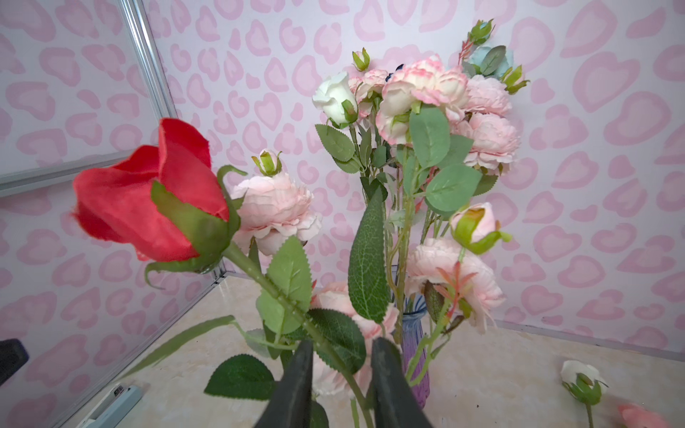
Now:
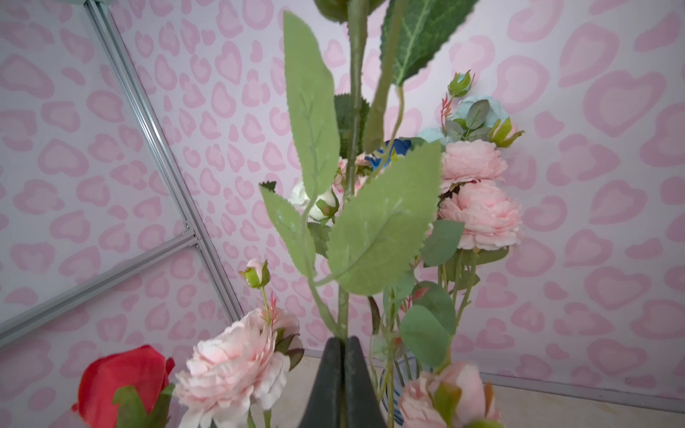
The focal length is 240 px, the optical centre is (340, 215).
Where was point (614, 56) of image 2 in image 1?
[609, 37]
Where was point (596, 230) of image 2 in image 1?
[554, 193]
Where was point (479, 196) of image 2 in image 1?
[490, 119]
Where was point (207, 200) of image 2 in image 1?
[193, 112]
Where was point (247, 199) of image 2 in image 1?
[239, 118]
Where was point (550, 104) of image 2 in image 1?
[548, 72]
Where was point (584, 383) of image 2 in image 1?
[512, 319]
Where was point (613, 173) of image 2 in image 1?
[580, 145]
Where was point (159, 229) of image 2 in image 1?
[135, 132]
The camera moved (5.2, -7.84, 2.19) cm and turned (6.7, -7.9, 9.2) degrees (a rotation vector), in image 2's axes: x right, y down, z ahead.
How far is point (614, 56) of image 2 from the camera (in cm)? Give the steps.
In image 1: (609, 37)
Lens distortion: small, but non-square pixels can throw off triangulation
Depth ≈ 30.1 cm
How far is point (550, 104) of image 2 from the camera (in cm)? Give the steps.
In image 1: (548, 72)
Lens distortion: small, but non-square pixels can throw off triangulation
Depth ≈ 34.0 cm
